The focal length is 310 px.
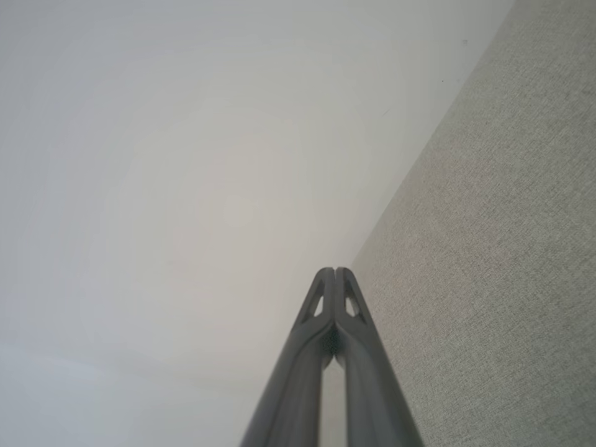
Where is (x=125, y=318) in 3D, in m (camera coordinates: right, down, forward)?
(-0.446, 0.248, 0.839)

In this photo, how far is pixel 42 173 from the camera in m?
0.620

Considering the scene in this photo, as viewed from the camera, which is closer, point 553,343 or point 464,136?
point 553,343

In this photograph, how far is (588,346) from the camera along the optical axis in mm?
127

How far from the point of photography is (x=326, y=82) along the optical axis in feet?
1.757

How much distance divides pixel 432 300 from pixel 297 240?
489 millimetres

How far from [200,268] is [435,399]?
64.7cm

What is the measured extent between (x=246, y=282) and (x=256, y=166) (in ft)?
0.922

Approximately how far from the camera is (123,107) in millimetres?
553

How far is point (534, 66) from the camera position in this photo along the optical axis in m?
0.222

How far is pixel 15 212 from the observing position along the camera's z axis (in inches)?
26.33

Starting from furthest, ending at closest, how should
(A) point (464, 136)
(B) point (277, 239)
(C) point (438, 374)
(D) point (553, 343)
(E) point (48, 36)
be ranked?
(B) point (277, 239)
(E) point (48, 36)
(A) point (464, 136)
(C) point (438, 374)
(D) point (553, 343)

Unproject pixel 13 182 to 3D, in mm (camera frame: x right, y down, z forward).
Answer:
(-548, -79, 628)

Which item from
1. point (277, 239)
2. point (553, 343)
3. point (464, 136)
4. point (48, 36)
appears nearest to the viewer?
point (553, 343)

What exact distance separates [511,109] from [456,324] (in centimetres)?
17.7

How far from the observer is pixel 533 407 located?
143mm

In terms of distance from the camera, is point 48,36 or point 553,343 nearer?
point 553,343

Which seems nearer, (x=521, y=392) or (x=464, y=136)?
(x=521, y=392)

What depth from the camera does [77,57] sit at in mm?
507

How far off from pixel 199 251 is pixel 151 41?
425 millimetres

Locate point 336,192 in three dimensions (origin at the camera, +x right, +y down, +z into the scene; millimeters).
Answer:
(82, -67, 650)

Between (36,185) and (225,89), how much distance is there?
424 mm

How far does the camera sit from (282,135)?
58.9 cm
